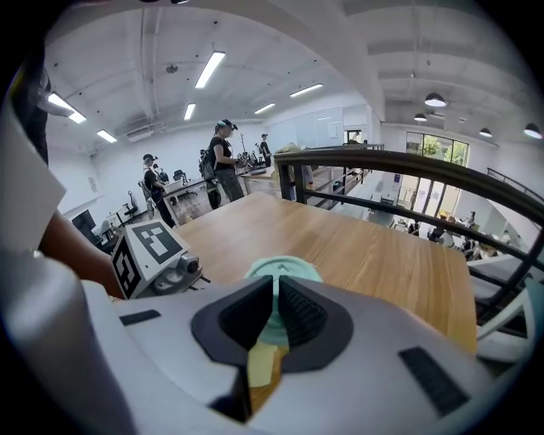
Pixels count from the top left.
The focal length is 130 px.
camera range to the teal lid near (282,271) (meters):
0.126
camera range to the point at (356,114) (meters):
3.350
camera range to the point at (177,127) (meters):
3.868
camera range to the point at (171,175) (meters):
4.332
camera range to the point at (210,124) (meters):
4.681
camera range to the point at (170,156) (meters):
4.102
